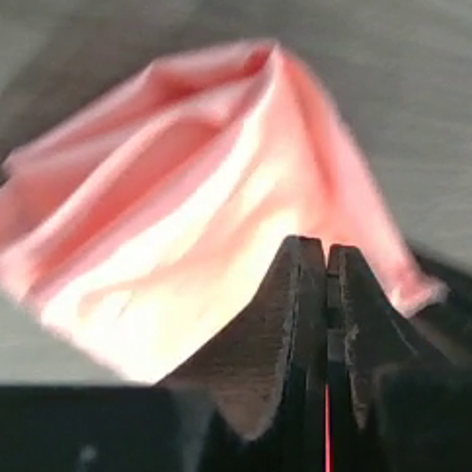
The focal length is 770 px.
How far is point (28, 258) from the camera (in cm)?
16.3
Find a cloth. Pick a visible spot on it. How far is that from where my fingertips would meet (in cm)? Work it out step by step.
Where the fingertips would meet: pixel (322, 252), depth ≈ 14.9 cm
Cloth: pixel (135, 227), depth ≈ 16.5 cm
Ahead = object depth - fingertip depth = 16.5 - 14.9 = 1.6 cm
Right of the fingertips ≈ -4.1 cm
Down from the fingertips ≈ -0.3 cm
Distance = √(ahead² + right² + down²) = √(1.6² + (-4.1)² + (-0.3)²) = 4.4 cm
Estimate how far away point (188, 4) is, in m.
0.187
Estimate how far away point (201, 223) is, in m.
0.173
